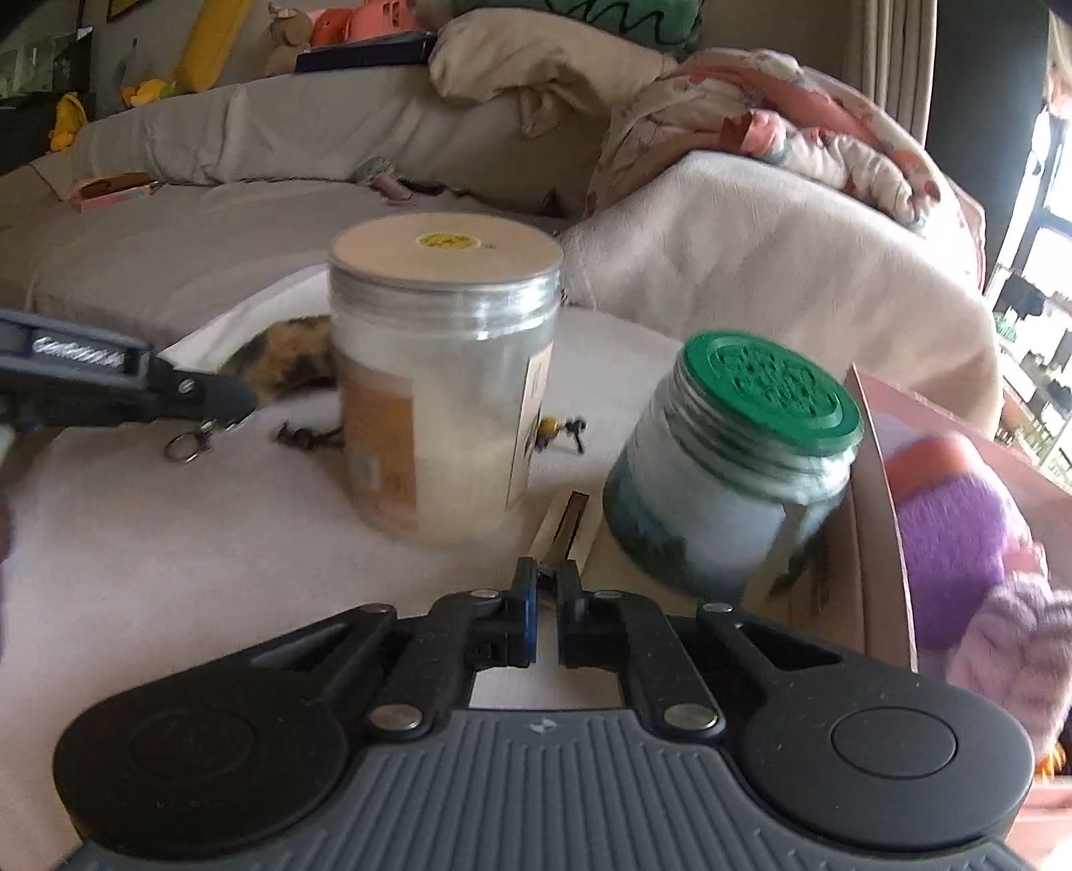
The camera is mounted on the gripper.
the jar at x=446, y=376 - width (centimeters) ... 7
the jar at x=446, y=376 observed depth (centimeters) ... 13
